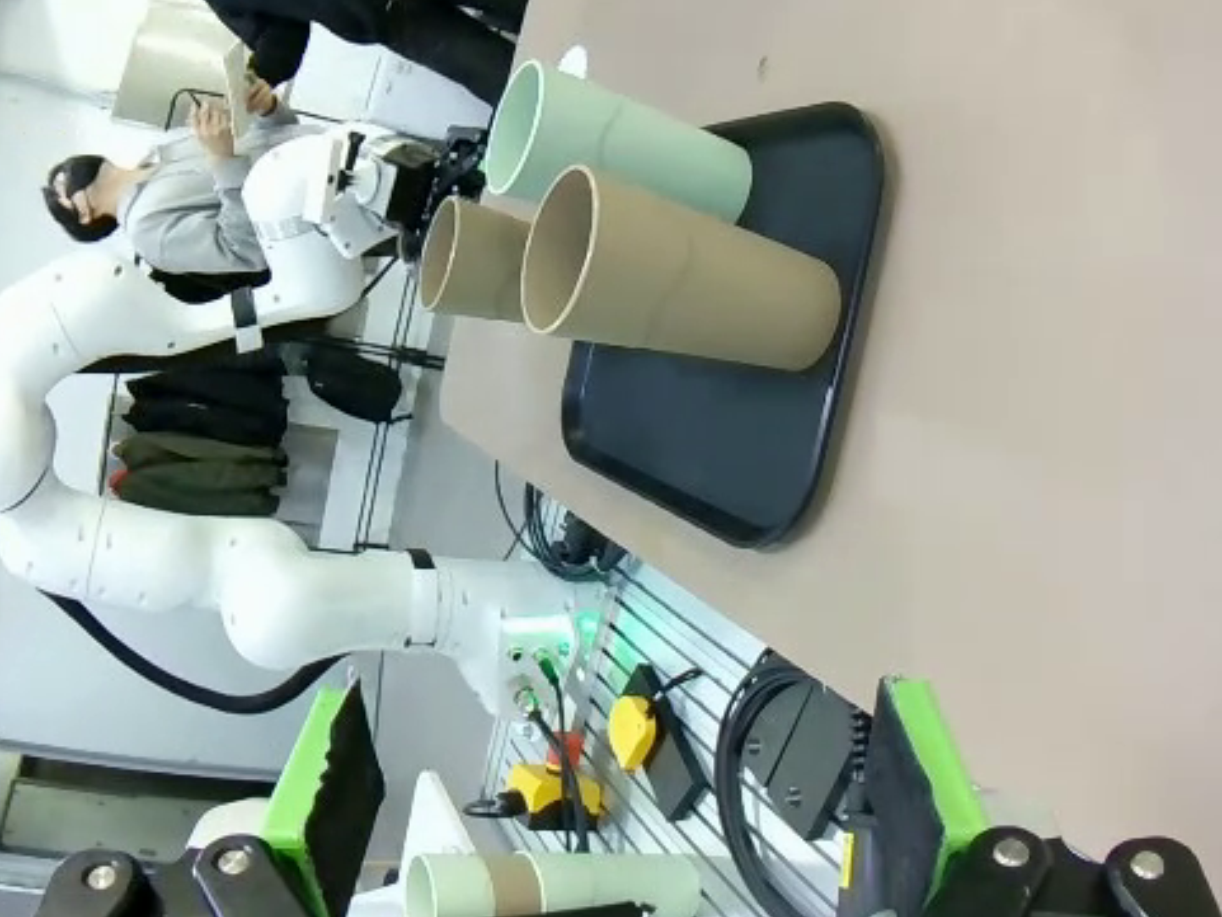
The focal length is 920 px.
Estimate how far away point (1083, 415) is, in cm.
34.4
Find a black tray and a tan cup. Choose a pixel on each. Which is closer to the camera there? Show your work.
Black tray: pixel (722, 443), depth ≈ 57.9 cm
Tan cup: pixel (631, 267), depth ≈ 42.3 cm
Compare the depths: 42.3 < 57.9
Closer: tan cup
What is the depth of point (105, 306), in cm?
78.5
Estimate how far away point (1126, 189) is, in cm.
33.2
